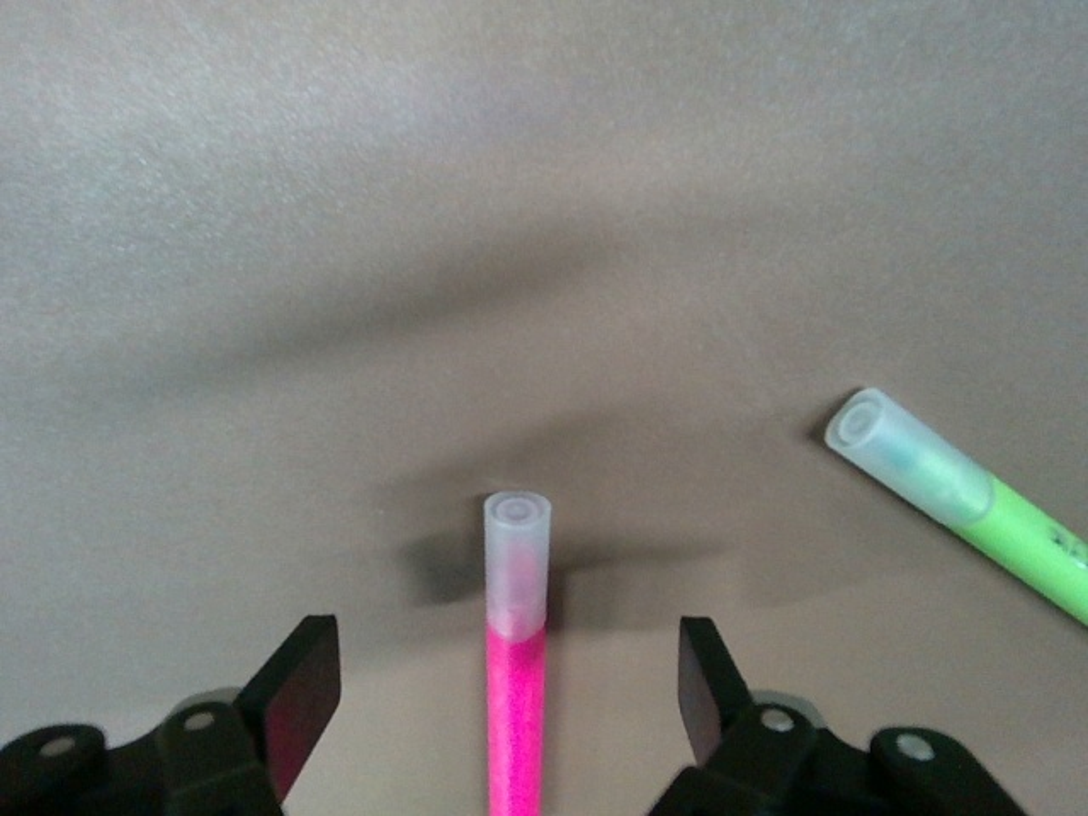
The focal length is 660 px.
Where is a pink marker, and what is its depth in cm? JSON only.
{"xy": [517, 716], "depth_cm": 17.9}
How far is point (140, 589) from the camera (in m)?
0.179
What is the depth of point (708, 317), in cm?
13.7
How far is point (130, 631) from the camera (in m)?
0.186
